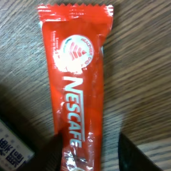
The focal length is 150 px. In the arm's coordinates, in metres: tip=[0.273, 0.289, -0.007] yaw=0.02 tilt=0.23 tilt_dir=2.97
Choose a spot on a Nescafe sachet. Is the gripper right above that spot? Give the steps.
Nescafe sachet: at (77, 89)
Where the gripper would land: (89, 141)
Gap right in the picture ~ -0.004 m
Gap up in the picture ~ 0.036 m
Picture right, in the arm's axes = (cos(yaw), sin(yaw)) = (cos(0.02), sin(0.02)) = (1.000, 0.020)
Picture up, in the arm's axes = (-sin(yaw), cos(yaw)) = (-0.020, 1.000)
Move = gap right * picture right + gap up * picture up = -0.004 * (1.000, 0.020) + 0.036 * (-0.020, 1.000) = (-0.005, 0.036) m
Goal = tip + move = (0.273, 0.289) + (-0.005, 0.036) = (0.268, 0.325) m
Distance to move = sqrt((-0.005)**2 + 0.036**2) = 0.036 m
Lined up (within 0.02 m)? 0.036 >= 0.02, so no
